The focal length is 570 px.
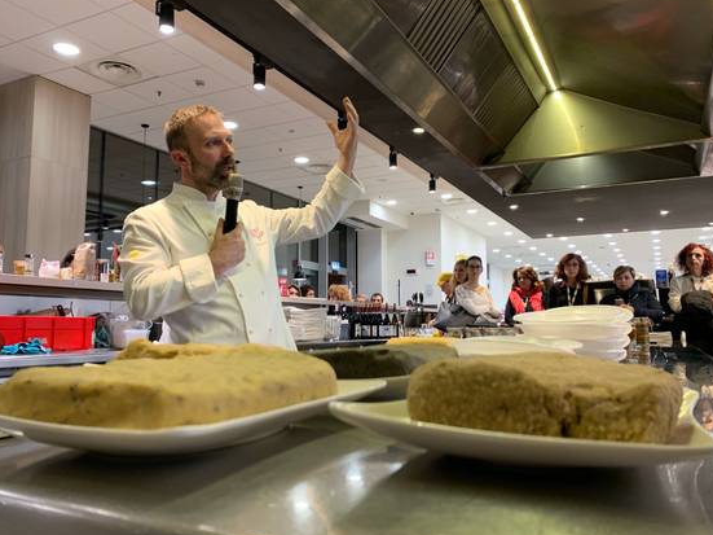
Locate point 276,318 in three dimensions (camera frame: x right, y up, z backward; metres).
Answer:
(-0.27, -0.17, -1.95)

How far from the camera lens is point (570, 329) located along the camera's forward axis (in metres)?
1.61

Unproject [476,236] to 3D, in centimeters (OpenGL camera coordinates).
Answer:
(346, 89, -1652)

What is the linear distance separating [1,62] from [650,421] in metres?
6.72

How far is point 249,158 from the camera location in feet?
28.4

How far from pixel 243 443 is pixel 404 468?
0.59 ft

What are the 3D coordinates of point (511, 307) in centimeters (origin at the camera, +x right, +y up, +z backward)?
(149, -38, -550)

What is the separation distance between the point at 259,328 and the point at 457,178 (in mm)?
1875

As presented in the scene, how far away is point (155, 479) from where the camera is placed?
48 cm

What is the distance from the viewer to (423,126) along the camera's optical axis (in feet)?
7.68

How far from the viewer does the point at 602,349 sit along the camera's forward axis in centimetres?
161

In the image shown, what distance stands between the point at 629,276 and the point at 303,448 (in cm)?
455

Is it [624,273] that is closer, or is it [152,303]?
[152,303]

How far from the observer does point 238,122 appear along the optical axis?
7143 mm

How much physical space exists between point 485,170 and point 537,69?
0.64 meters

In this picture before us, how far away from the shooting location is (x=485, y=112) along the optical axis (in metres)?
2.55

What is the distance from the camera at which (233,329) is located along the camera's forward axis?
1779mm

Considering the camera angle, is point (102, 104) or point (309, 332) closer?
point (309, 332)

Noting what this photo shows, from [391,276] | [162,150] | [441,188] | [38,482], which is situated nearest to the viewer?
[38,482]

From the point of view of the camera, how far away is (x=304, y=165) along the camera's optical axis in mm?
9115

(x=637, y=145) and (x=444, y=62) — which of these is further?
(x=637, y=145)

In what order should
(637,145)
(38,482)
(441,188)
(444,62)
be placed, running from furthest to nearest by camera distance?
(441,188)
(637,145)
(444,62)
(38,482)

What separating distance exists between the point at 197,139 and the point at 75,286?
2563mm
